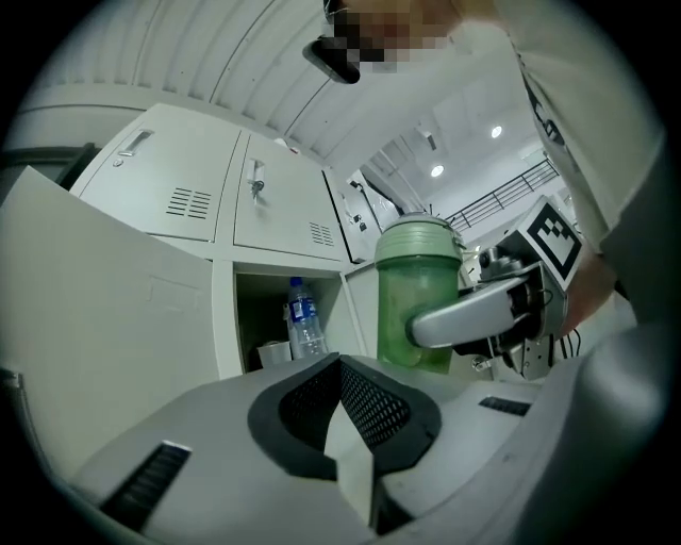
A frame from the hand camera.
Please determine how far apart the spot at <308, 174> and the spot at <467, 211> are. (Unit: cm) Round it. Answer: Around 644 centimetres
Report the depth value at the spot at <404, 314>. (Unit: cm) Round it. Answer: Around 12 centimetres
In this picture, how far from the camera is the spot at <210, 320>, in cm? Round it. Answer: Around 17 centimetres
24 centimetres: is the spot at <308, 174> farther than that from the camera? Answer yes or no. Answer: Yes
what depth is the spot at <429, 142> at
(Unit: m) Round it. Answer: Around 3.35 metres
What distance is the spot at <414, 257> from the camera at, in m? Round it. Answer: Around 0.12 metres
